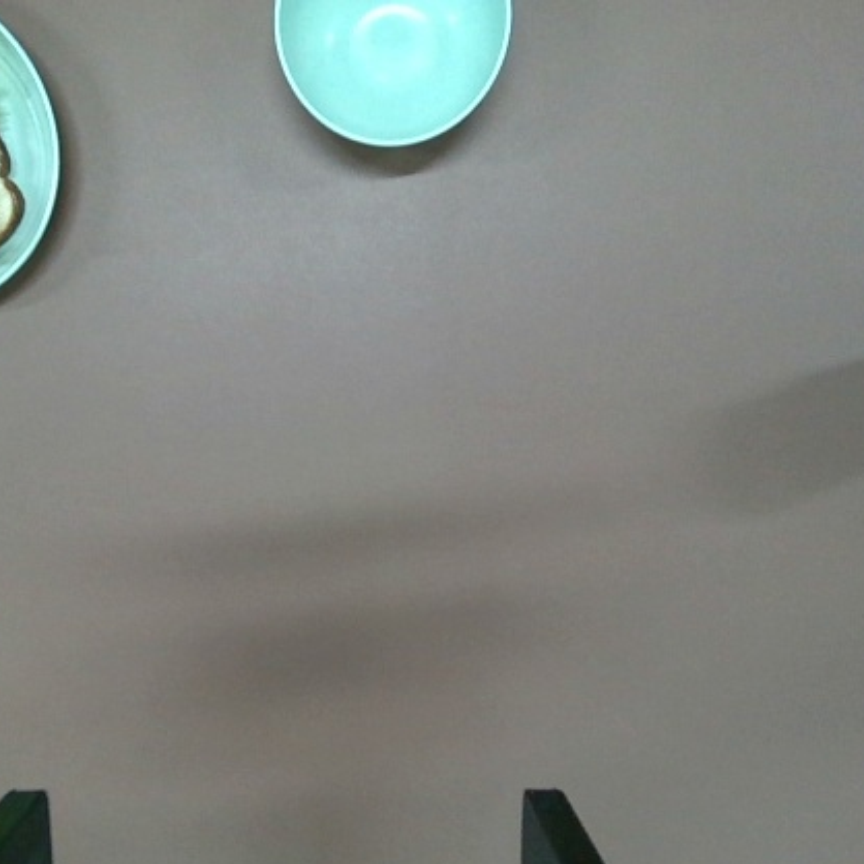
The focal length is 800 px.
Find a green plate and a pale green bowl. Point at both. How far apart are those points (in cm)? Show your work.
Green plate: pixel (27, 100), depth ≈ 50.1 cm
Pale green bowl: pixel (393, 63), depth ≈ 49.5 cm
Offset across the image ≈ 23.1 cm
Depth offset = 50.1 − 49.5 = 0.6 cm
Total distance = √(offset across the image² + depth offset²) = √(23.1² + 0.6²) = 23.1 cm
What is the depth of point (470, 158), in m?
0.511
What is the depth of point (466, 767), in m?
0.602
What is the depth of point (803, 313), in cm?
52.8
